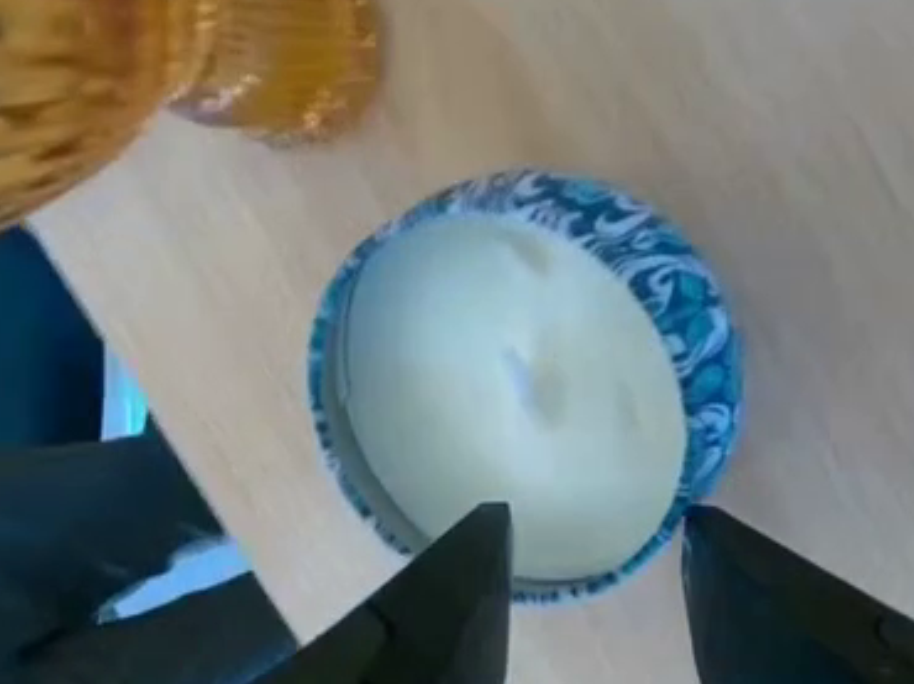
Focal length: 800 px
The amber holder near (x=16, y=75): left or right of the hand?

left

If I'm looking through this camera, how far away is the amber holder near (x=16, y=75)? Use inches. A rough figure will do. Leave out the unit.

3

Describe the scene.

A round container with a blue and white swirling pattern, filled with a pale, smooth material, sits between two dark gripper fingers. An amber, ribbed, see-through object is partly visible at the top left. Beyond the edge of the light surface, dark shapes and a bit of bright blue can be seen.

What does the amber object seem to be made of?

It seems to be made of glass.

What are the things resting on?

Table

